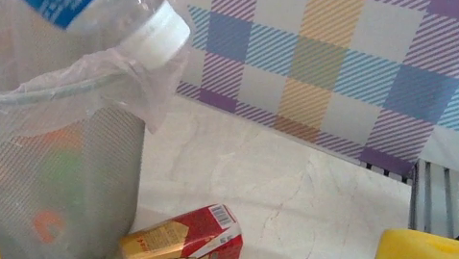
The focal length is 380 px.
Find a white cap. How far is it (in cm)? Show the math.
Location: (162, 37)
Edge pixels: (137, 60), (181, 17)
Size in pixels = √((181 - 137)² + (60 - 17)²) = 62 px
Actual size ≈ 3.0 cm
Distance = focal length · actual size / size in pixels = 380 · 3.0 / 62 = 18.4 cm
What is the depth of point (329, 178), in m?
0.61
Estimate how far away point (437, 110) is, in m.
0.62
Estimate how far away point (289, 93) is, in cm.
74.1
